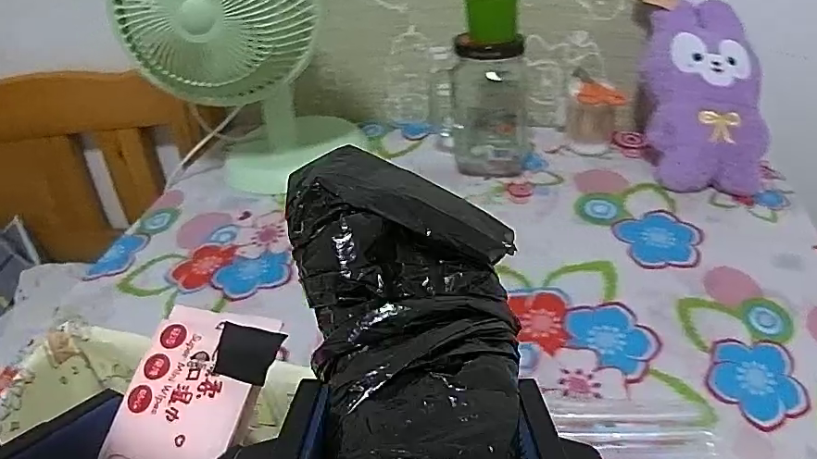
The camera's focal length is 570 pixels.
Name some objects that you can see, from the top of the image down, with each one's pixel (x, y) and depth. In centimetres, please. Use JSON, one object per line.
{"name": "small glass jar", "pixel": [593, 106], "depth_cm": 56.6}
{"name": "small glass jar", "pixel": [491, 134], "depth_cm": 55.1}

